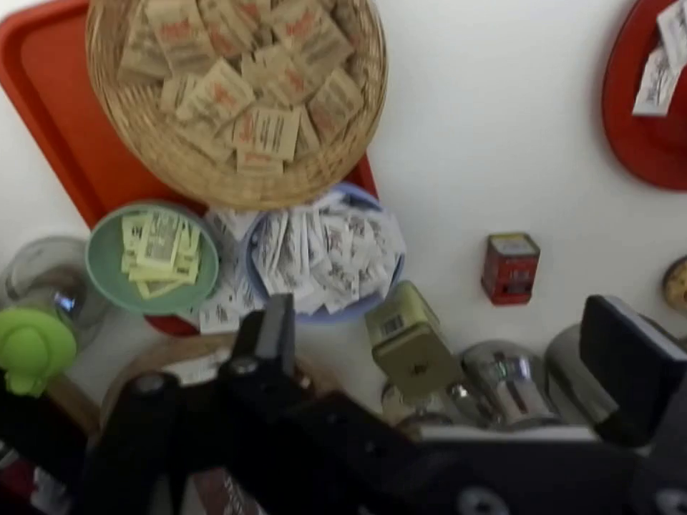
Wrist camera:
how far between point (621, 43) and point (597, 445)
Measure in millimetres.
485 millimetres
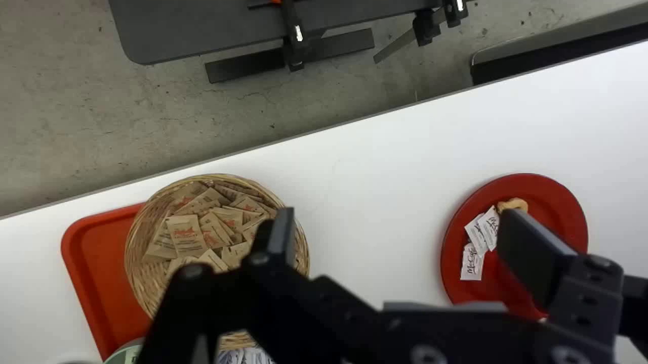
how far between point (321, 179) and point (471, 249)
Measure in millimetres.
262 millimetres
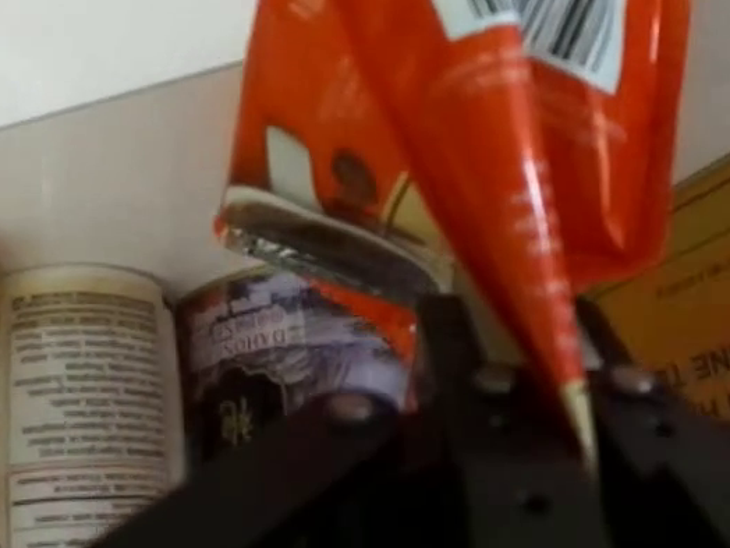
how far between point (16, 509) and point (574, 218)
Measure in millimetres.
166 millimetres
